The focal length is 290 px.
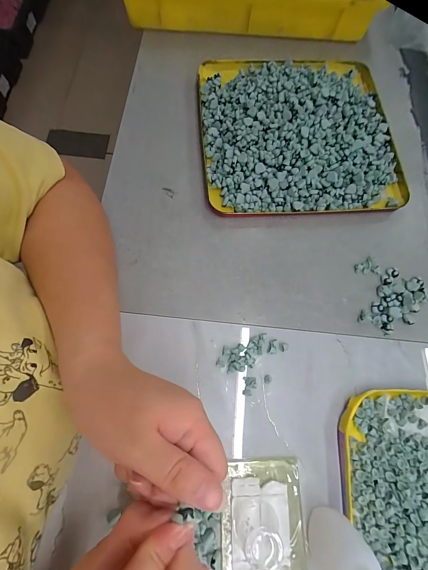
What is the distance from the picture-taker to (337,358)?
0.959ft

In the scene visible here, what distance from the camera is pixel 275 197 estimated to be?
0.330m

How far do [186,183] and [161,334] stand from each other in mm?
183

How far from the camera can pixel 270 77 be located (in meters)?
0.375

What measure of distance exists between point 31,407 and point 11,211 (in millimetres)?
148

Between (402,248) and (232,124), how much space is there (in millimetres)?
247

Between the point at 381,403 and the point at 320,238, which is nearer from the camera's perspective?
the point at 381,403

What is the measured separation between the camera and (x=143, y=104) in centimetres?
41.8

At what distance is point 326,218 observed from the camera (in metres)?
0.339

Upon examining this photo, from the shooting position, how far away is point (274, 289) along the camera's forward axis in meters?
0.313

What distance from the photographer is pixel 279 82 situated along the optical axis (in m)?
0.356

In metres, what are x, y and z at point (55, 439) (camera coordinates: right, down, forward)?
(-0.107, 0.104, 0.194)

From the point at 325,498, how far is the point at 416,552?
7.3cm

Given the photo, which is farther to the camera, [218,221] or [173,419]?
[218,221]

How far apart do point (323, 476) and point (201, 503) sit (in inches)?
6.15

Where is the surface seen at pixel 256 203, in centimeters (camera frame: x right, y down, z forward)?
(4.7, -9.1, 32.3)

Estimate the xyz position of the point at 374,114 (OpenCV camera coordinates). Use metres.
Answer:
(0.203, -0.216, 0.365)

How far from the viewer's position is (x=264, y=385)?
0.280m

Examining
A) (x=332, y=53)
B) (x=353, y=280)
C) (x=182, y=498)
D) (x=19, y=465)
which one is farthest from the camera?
(x=332, y=53)

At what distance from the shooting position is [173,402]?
6.91 inches

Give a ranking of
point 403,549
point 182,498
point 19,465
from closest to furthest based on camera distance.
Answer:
point 182,498, point 19,465, point 403,549

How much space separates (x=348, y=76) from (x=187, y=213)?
29.5 centimetres

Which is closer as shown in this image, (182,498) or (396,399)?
(182,498)
